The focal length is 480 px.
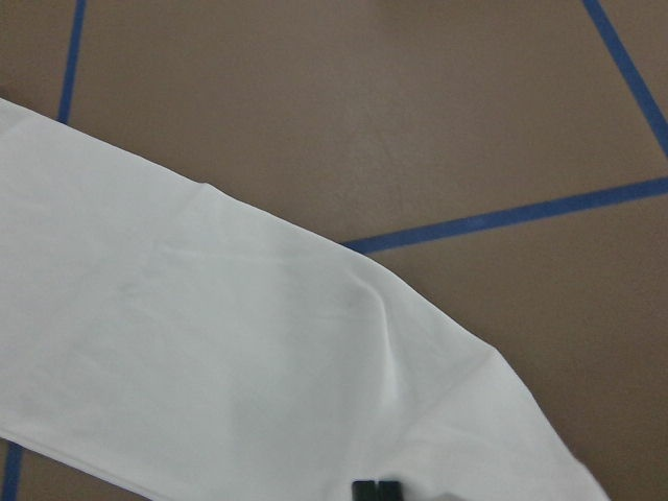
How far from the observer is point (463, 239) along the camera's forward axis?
27.7cm

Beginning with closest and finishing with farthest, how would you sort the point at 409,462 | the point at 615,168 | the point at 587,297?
the point at 409,462
the point at 587,297
the point at 615,168

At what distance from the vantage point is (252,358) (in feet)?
0.883

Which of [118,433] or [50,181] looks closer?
[118,433]

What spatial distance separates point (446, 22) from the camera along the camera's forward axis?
35.0cm

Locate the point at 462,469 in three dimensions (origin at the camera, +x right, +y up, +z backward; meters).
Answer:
(0.054, -0.093, -0.204)

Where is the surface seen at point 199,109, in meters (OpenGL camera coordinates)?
(-0.100, 0.103, -0.355)

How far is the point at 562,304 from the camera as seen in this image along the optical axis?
0.252 meters

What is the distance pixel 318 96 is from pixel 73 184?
0.187 meters

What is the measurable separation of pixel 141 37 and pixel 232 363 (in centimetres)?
29.3

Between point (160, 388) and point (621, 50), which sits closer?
point (160, 388)

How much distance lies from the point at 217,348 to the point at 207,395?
0.026 m

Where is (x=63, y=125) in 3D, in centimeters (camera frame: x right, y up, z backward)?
(-21.1, 9.5, -37.3)

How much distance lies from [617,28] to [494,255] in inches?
7.39

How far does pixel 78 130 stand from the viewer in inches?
14.49

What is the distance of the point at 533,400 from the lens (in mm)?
225

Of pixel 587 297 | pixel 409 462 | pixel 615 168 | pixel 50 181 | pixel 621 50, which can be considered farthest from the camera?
pixel 50 181

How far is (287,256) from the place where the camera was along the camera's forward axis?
0.291m

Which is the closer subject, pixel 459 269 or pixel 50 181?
pixel 459 269

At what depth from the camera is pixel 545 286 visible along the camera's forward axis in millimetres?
258

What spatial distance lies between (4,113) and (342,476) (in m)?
0.384

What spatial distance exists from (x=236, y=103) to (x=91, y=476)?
0.253 meters

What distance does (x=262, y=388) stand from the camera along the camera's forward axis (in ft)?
0.856
